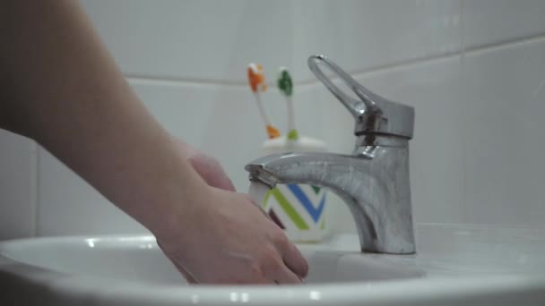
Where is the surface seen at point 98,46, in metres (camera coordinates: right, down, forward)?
(-0.09, -0.06, 0.32)

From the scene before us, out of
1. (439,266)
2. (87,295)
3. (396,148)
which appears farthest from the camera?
(396,148)

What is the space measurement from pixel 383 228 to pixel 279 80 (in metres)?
0.26

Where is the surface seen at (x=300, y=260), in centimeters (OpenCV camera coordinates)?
(2, 8, 43)

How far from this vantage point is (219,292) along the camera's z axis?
0.25 m

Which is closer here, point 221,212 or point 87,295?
point 87,295

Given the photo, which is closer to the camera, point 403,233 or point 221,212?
point 221,212

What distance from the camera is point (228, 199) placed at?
0.40 metres

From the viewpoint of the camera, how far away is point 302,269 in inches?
17.2

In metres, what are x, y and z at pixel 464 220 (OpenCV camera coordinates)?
(0.19, 0.07, 0.59)

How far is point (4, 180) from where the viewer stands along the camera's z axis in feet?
2.22

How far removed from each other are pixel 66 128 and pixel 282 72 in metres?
0.43

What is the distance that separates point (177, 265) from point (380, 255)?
0.19 meters

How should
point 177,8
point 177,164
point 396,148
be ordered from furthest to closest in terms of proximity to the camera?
point 177,8 → point 396,148 → point 177,164

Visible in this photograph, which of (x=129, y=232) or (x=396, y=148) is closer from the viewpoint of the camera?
(x=396, y=148)

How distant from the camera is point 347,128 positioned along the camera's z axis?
2.53 ft

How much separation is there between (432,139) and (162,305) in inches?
17.8

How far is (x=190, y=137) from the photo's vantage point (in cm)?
79

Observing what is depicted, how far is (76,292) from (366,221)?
1.05ft

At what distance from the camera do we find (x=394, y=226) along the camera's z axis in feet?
1.77

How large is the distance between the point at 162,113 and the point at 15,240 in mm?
238

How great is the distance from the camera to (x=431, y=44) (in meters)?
0.64

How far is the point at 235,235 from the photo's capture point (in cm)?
38
